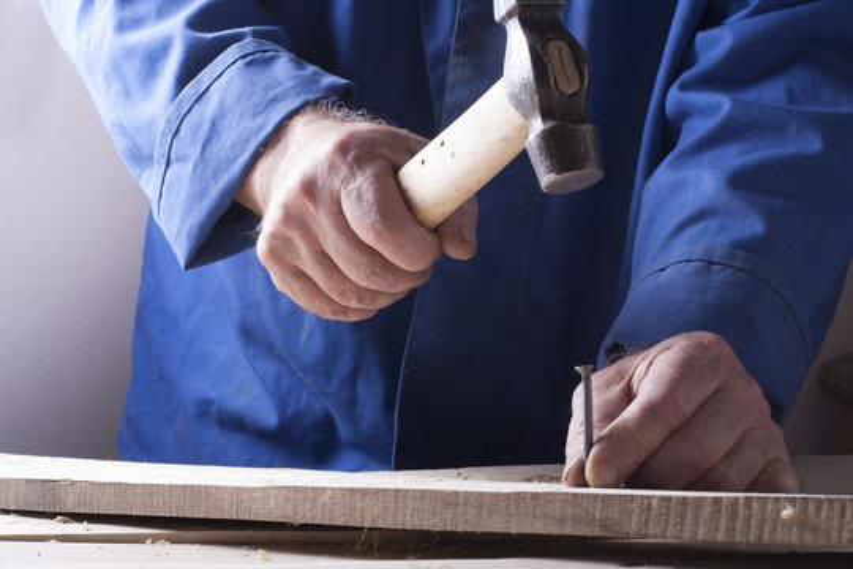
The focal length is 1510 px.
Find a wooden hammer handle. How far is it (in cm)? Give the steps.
Location: (463, 157)
Endpoints: (411, 209), (512, 106)
Size in pixels = sqrt((512 - 411)**2 + (209 - 106)**2) = 144 px
Physical size ~ 6.6 cm
Depth = focal length * physical size / size in pixels = 1510 * 6.6 / 144 = 69.2 cm
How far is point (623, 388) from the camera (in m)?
0.69
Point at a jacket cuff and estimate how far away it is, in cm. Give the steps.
Location: (226, 144)
Endpoints: (172, 248), (278, 46)
Size in pixels = sqrt((278 - 172)**2 + (248 - 46)**2) = 228 px
Physical size ~ 12.1 cm
Depth = focal length * physical size / size in pixels = 1510 * 12.1 / 228 = 80.1 cm
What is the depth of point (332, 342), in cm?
92.0
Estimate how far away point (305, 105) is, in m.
0.77
